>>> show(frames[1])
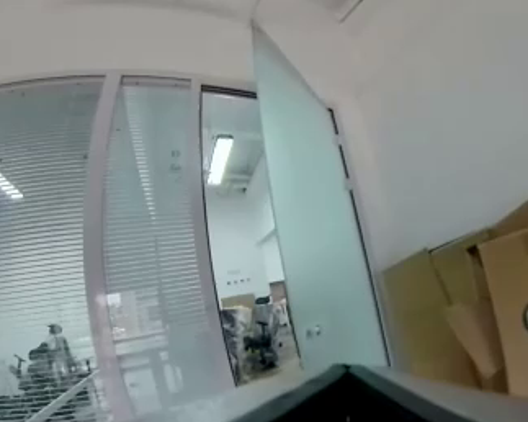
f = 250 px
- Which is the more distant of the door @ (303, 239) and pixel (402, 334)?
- pixel (402, 334)
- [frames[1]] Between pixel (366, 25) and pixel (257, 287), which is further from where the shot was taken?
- pixel (366, 25)
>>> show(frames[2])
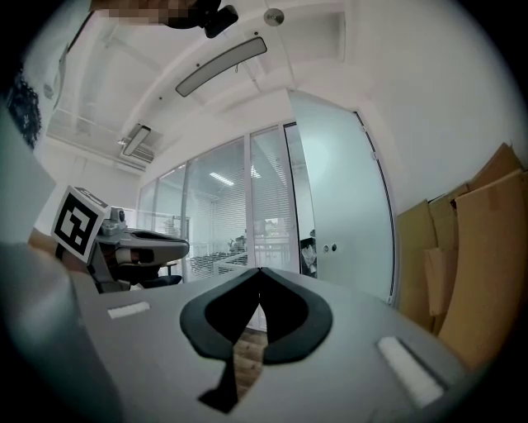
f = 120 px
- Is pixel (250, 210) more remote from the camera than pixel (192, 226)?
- no
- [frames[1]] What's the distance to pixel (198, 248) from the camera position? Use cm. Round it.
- around 104 centimeters
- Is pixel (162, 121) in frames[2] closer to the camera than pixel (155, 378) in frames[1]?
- no
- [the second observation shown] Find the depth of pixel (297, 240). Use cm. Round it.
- around 103 centimeters
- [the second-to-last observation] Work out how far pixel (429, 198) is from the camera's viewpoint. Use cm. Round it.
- around 113 centimeters
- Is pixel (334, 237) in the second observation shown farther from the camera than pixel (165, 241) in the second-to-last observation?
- no
